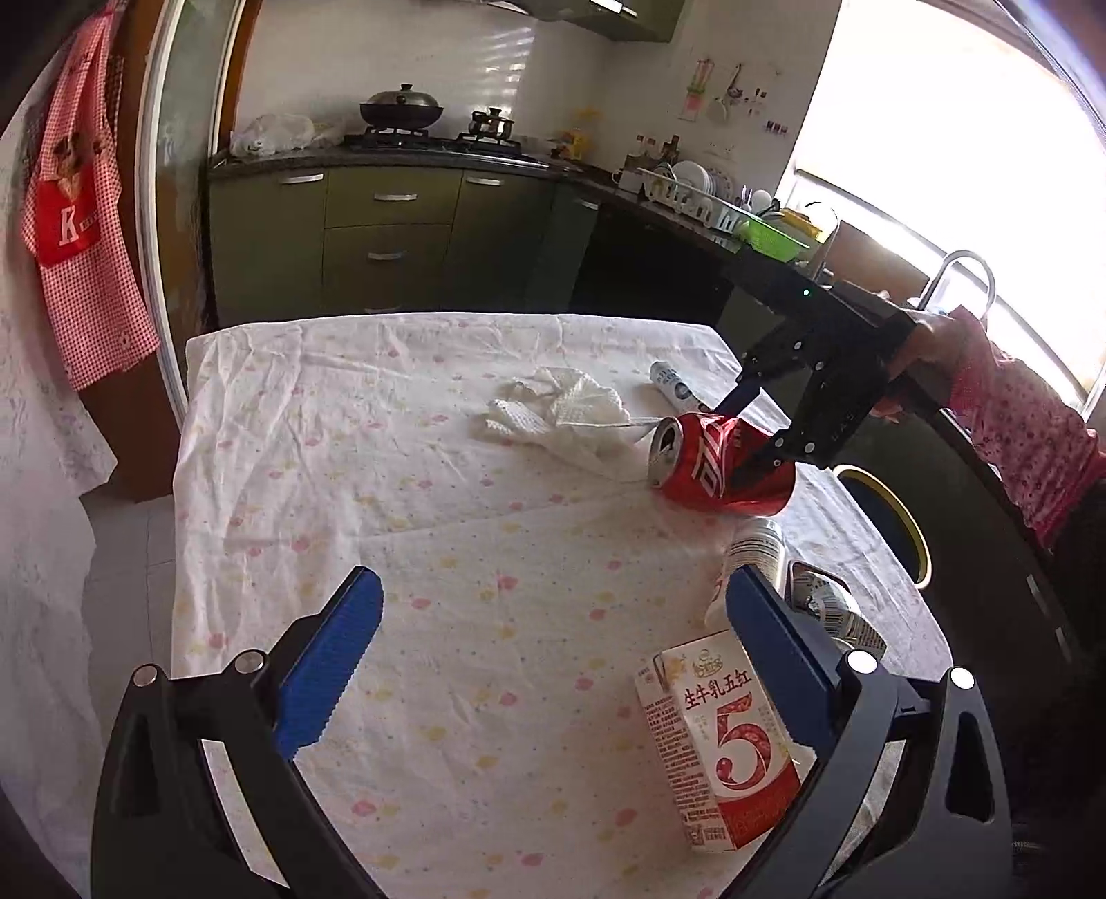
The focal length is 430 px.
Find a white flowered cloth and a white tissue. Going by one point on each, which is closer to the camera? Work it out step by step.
White flowered cloth: pixel (485, 756), depth ≈ 15.8 cm
White tissue: pixel (558, 410), depth ≈ 33.8 cm
Comparison: 15.8 < 33.8
Answer: white flowered cloth
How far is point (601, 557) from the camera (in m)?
0.261
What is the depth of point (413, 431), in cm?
29.7
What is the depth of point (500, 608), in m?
0.218
